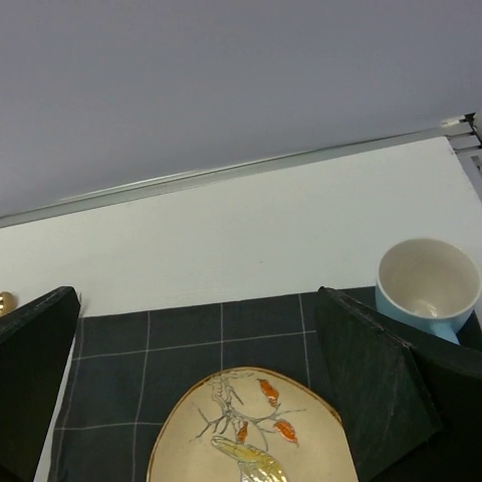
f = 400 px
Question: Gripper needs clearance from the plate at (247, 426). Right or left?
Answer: left

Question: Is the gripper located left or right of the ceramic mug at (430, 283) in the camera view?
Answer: left

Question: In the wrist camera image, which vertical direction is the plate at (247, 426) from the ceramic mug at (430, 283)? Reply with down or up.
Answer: down

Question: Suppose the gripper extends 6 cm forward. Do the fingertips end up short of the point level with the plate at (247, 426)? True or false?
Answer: false

